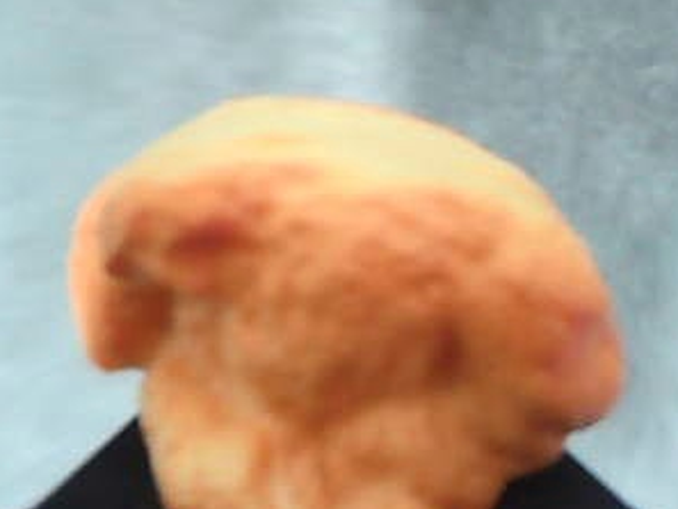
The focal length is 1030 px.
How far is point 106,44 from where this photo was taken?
0.17 m

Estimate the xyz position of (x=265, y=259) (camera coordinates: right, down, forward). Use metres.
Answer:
(-0.006, 0.000, 0.082)

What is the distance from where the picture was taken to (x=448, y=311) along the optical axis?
3.22 inches

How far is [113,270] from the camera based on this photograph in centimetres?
8.5

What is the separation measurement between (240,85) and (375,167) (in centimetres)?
9.0

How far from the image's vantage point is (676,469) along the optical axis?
0.602ft

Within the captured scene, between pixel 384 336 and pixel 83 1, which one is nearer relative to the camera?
pixel 384 336

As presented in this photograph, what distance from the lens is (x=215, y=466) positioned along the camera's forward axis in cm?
8.1

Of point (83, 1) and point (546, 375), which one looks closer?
point (546, 375)

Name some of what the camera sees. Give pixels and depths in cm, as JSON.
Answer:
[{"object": "golden-orange bread", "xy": [341, 348], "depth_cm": 8.0}]

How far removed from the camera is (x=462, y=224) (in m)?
0.08

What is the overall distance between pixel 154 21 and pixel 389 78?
4.2 cm

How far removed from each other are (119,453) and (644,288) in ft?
0.35

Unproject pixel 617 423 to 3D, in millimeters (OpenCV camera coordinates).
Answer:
(48, 29, 183)

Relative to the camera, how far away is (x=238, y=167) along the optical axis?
0.09 m

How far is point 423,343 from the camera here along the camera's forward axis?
3.22 inches

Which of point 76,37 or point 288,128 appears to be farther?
point 76,37
